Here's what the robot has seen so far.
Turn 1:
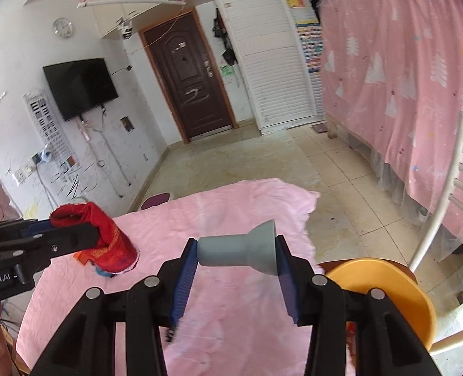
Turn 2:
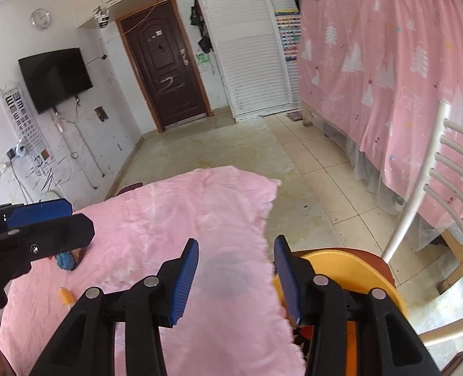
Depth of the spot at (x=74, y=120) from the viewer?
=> Around 1.41 m
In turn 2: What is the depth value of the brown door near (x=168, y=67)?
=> Around 2.43 m
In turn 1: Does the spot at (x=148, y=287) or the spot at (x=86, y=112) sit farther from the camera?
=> The spot at (x=86, y=112)
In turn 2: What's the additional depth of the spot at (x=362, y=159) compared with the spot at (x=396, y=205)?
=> Around 0.22 m
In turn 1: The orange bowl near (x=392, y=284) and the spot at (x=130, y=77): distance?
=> Around 3.15 m
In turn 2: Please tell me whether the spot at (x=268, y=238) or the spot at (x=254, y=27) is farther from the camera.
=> The spot at (x=254, y=27)
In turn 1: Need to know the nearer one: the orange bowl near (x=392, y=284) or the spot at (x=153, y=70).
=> The orange bowl near (x=392, y=284)
